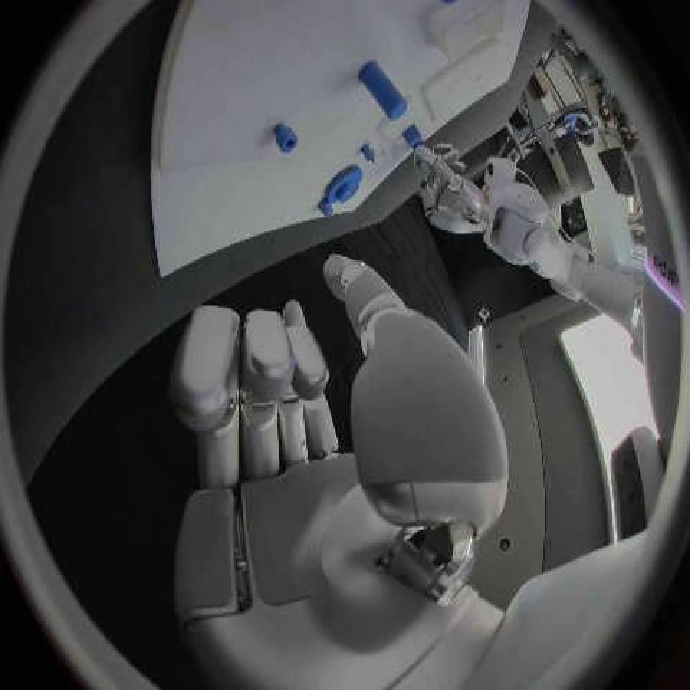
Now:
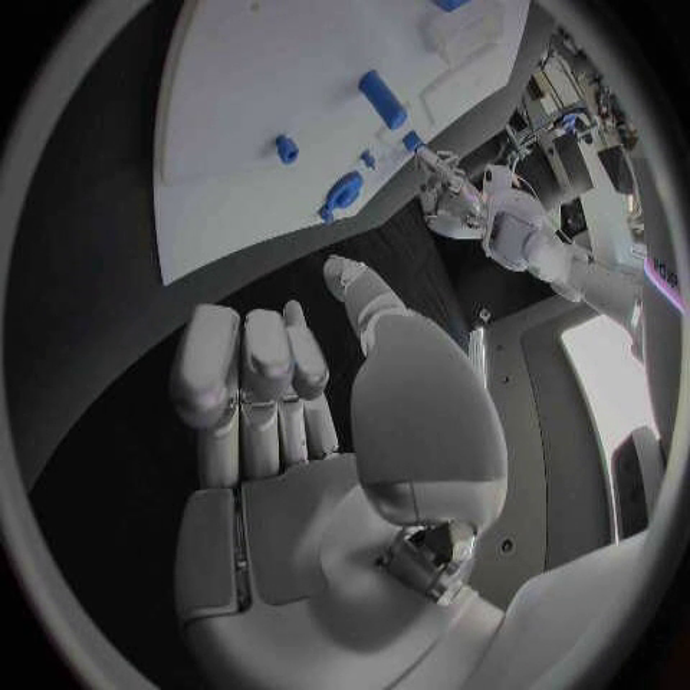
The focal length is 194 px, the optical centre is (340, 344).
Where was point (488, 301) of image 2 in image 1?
[487, 300]
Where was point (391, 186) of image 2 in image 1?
[391, 182]
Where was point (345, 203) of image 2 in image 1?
[345, 197]
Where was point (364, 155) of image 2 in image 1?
[364, 148]
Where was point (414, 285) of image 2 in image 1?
[414, 283]
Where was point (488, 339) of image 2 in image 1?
[487, 339]
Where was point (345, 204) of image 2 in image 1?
[345, 198]
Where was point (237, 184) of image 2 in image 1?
[236, 174]
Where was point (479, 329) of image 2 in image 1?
[478, 328]
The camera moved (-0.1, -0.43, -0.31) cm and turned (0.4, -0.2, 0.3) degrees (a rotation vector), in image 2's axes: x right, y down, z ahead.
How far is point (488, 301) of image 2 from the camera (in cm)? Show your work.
In image 1: (487, 300)
Lens distortion: too large to triangulate
Depth by eye ~ 224.3 cm
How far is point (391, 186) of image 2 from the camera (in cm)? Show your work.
In image 1: (391, 182)
Lens distortion: too large to triangulate
Depth by eye ~ 40.0 cm
